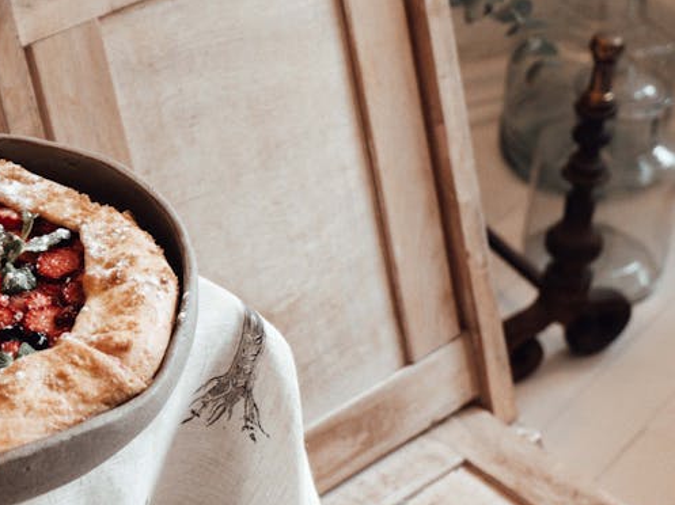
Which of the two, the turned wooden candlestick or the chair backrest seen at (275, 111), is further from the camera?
turned wooden candlestick
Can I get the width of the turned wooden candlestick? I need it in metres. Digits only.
0.11
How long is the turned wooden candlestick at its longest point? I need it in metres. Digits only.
0.32
